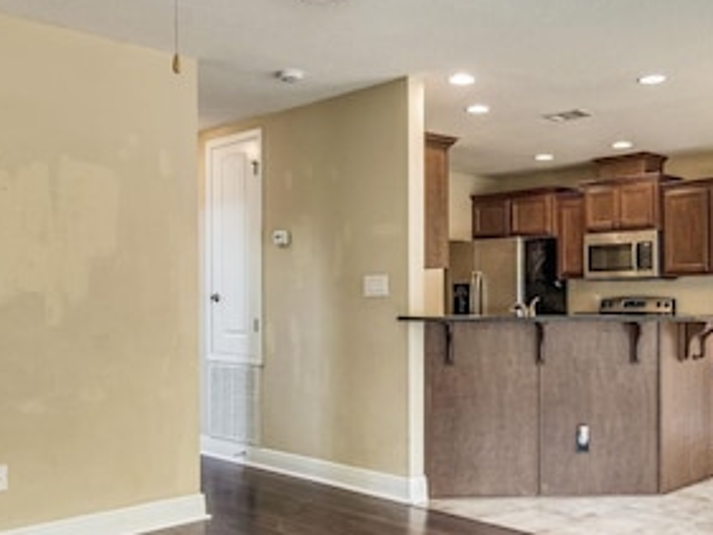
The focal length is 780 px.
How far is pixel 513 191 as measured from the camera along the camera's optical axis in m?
8.02

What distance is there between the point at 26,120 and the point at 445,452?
279 centimetres

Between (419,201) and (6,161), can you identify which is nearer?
(6,161)

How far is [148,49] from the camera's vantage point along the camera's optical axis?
4437 mm

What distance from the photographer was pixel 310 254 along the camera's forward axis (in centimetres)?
538

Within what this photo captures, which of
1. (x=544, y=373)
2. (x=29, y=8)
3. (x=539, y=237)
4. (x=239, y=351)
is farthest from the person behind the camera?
(x=539, y=237)

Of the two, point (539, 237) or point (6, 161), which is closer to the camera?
point (6, 161)

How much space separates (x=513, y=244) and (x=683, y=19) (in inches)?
168

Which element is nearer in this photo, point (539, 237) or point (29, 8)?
point (29, 8)

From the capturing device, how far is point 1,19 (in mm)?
4040

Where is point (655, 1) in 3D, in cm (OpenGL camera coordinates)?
(132, 117, -338)

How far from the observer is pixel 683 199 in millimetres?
6618

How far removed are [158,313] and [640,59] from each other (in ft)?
9.63

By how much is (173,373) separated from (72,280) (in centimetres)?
70

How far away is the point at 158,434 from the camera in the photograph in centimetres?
433

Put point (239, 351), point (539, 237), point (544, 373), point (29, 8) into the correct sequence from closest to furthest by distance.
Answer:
point (29, 8) → point (544, 373) → point (239, 351) → point (539, 237)

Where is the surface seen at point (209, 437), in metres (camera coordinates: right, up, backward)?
(-1.12, -1.36, -6.34)

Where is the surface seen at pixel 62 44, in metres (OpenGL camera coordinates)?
(-1.36, 1.05, -4.20)

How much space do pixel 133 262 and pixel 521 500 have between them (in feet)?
8.35

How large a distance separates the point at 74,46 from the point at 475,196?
15.8 feet

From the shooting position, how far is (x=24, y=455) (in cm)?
394

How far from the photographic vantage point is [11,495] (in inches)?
153

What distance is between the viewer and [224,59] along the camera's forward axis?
4554 mm
